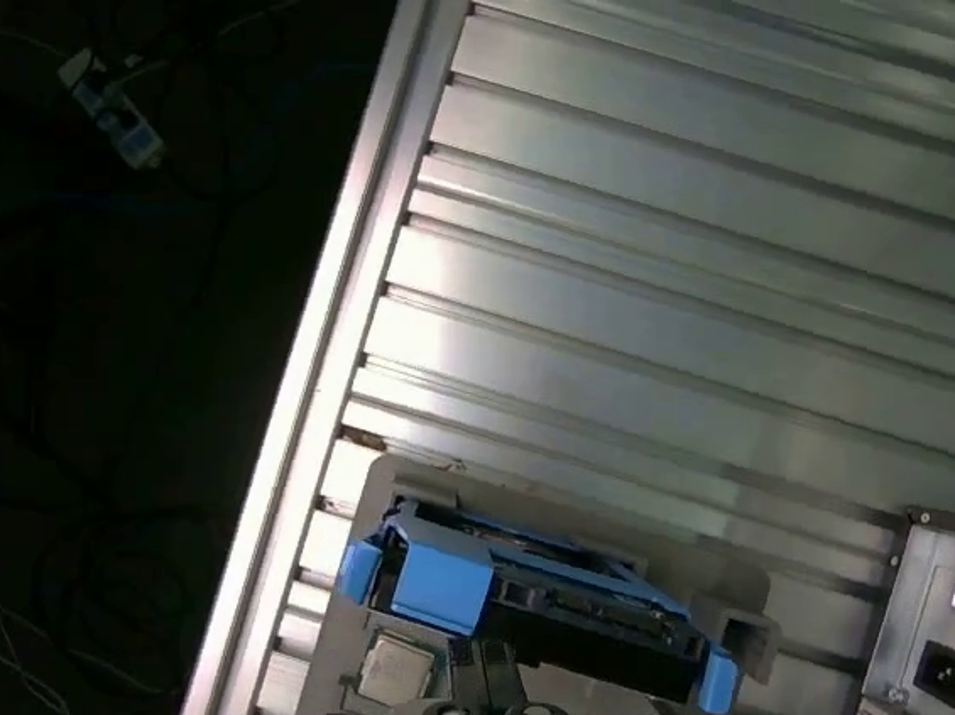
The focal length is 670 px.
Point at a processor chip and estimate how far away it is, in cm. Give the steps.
Position in the image: (394, 676)
Edges: (365, 661), (427, 685)
Span in pixels = √((427 - 365)² + (685 - 661)²) = 66 px
True span ≈ 3.3 cm
Distance = focal length × true span / span in pixels = 670 × 3.3 / 66 = 33.5 cm
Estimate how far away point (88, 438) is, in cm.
119.1
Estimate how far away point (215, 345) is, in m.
1.19
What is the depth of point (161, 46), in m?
1.18
